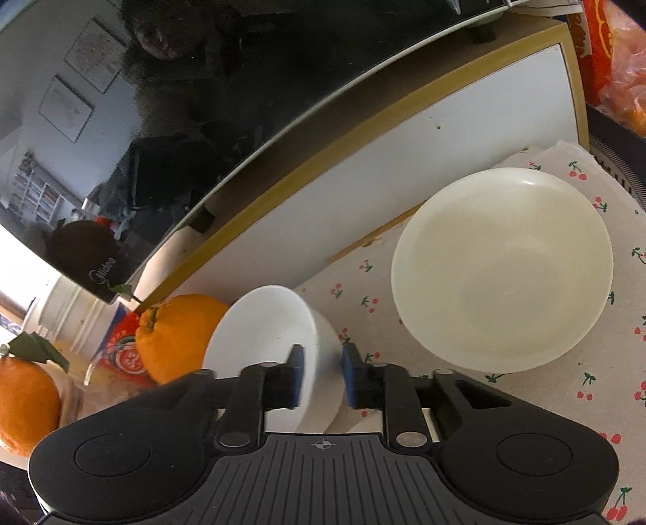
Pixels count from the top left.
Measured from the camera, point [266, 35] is 10.9 cm away.
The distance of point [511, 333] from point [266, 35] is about 19.7 cm.
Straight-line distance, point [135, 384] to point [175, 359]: 10.4 cm.
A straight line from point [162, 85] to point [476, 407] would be 19.2 cm long.
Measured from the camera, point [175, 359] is 20.2 cm away.
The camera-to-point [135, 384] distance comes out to 24.9 cm.
